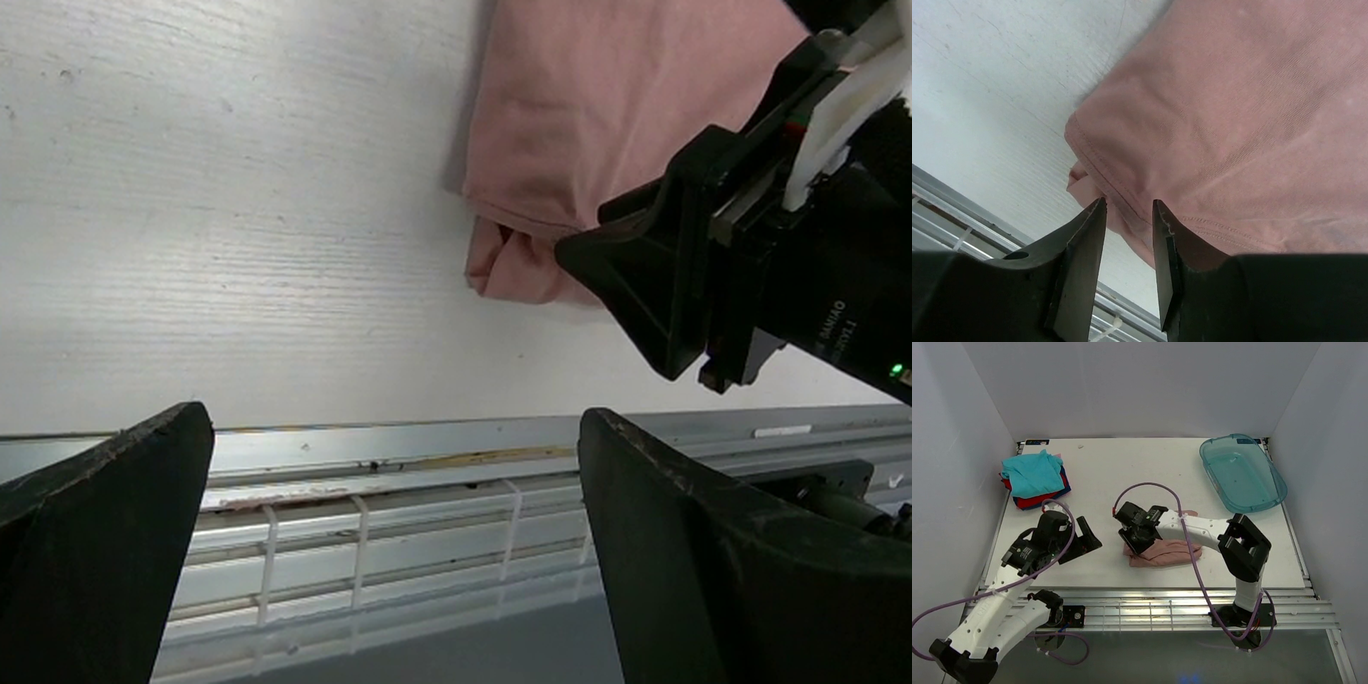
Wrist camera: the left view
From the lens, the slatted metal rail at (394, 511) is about 36.0 cm away.
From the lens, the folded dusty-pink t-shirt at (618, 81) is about 30.6 cm away.
